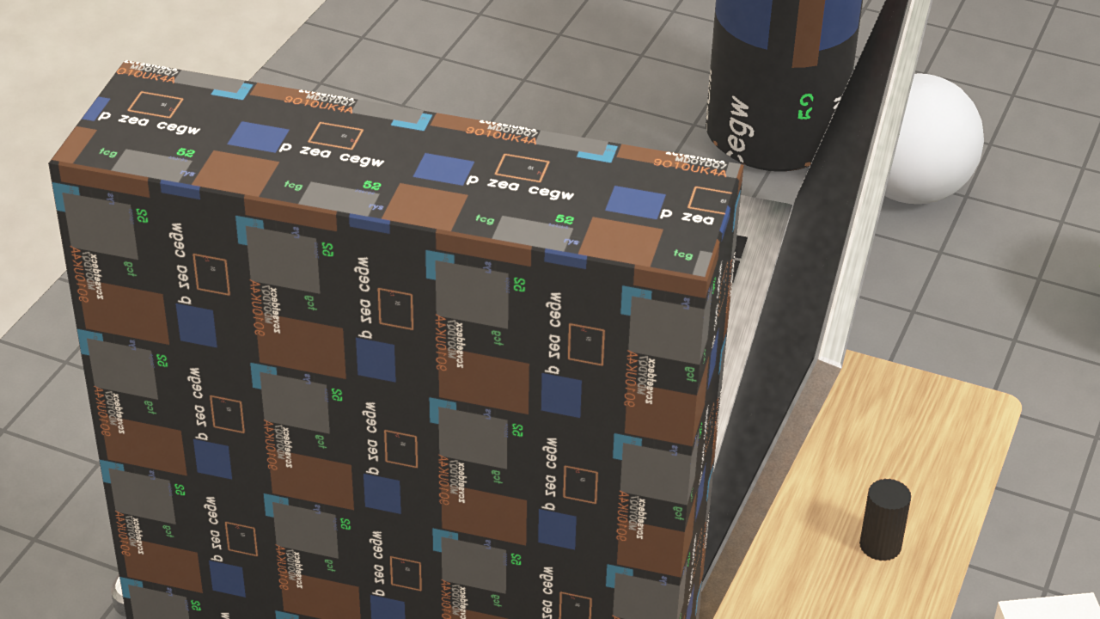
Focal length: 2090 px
The camera's distance to the ball near <935, 143> comes out to 101.4 centimetres.
The range from the camera to the cap near <885, 519> is 85.8 centimetres.
Looking through the camera, the spot at <810, 486> is about 90.6 centimetres away.
From the viewpoint, the spot at <255, 56> is farther than the spot at <373, 206> by approximately 204.7 centimetres.
